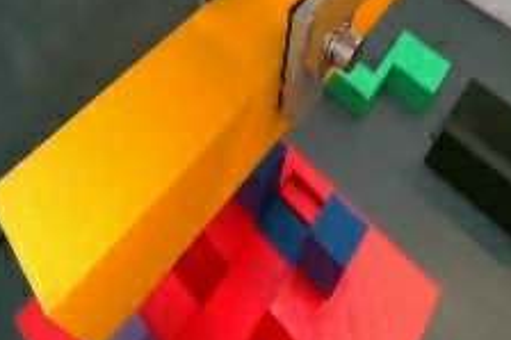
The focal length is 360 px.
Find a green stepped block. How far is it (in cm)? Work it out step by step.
Pixel: (414, 69)
Opposite edges: (350, 110), (442, 55)
Apparent size = sqrt((442 - 350)^2 + (110 - 55)^2) = 107 px
Actual size: about 11.9 cm
Distance = focal length * actual size / apparent size = 360 * 11.9 / 107 = 40.0 cm
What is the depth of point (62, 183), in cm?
11.1
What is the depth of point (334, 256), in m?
0.228
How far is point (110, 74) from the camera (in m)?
0.389
